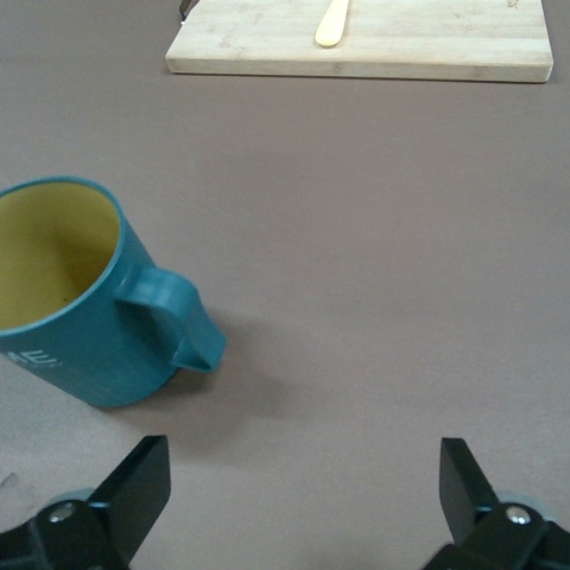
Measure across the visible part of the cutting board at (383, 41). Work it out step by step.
Real size: about 32.6 cm
Opposite edges: (173, 41), (548, 41)
Apparent size = 548 - 173 = 375 px
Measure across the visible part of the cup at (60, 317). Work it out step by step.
Real size: about 7.0 cm
Opposite edges: (12, 360), (141, 245)
Apparent size = sqrt((141 - 12)^2 + (360 - 245)^2) = 173 px
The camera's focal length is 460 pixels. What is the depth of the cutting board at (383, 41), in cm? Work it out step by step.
Depth = focal length * real size / apparent size = 460 * 32.6 / 375 = 40.0 cm
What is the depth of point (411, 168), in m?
0.336
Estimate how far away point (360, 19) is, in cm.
41.5
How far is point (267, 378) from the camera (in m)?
0.256
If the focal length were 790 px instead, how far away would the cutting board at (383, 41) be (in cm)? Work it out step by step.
Depth = focal length * real size / apparent size = 790 * 32.6 / 375 = 68.7 cm
